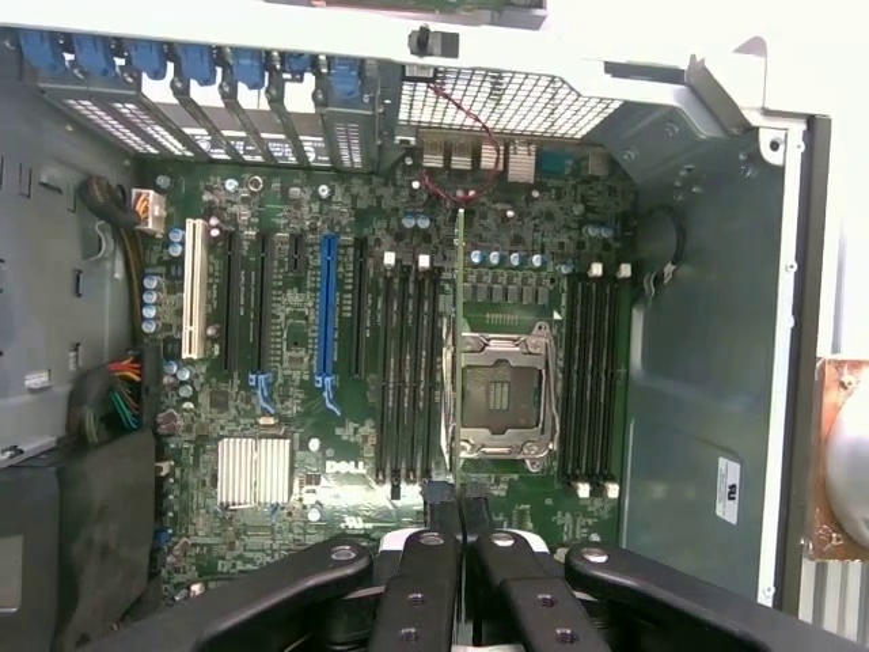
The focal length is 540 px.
How wide does the CPU socket measure? No need to be exact. -> about 6 centimeters
I want to know how far the CPU socket is from the camera. No need to be exact. -> about 36 centimeters
The motherboard seen at <372, 340> from the CPU socket seen at <508, 370>, distance? No need to be exact. -> about 9 centimeters
